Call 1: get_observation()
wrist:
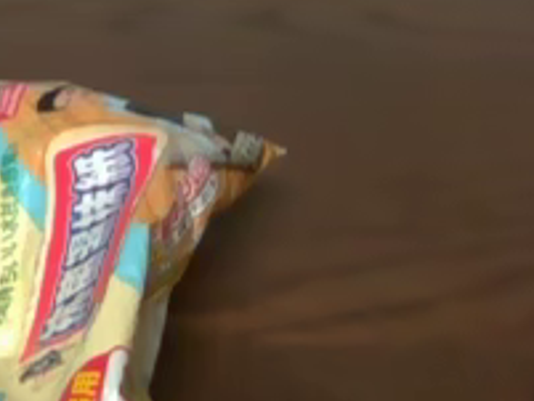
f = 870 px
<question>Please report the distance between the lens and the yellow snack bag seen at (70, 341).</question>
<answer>approx. 0.248 meters</answer>
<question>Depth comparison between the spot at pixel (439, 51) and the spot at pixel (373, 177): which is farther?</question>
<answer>the spot at pixel (439, 51)</answer>
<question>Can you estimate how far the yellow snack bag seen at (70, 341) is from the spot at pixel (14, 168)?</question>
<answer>approx. 0.071 meters</answer>
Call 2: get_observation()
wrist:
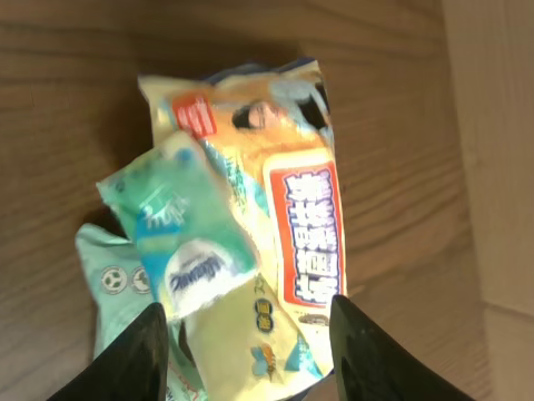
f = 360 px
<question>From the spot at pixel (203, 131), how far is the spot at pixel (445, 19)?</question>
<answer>approx. 0.305 meters</answer>
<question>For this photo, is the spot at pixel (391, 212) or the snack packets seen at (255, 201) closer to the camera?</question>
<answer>the snack packets seen at (255, 201)</answer>
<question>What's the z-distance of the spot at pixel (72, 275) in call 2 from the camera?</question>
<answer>approx. 0.194 meters</answer>
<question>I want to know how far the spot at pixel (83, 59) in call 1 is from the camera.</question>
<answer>approx. 0.472 meters</answer>
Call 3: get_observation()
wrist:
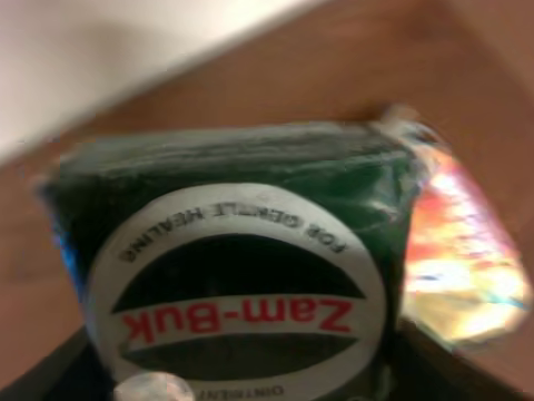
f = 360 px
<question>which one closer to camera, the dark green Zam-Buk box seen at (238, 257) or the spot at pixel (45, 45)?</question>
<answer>the dark green Zam-Buk box seen at (238, 257)</answer>
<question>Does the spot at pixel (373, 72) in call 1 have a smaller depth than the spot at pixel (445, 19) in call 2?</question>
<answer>nope</answer>
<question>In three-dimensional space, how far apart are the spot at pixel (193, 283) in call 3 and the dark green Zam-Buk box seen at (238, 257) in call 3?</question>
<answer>approx. 0.010 meters</answer>
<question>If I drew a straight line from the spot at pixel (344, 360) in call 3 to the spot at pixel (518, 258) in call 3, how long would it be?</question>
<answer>approx. 0.387 meters</answer>
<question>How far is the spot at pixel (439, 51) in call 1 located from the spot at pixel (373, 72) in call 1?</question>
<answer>approx. 0.051 meters</answer>
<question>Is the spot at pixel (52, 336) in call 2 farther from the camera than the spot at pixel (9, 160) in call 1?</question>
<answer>nope</answer>
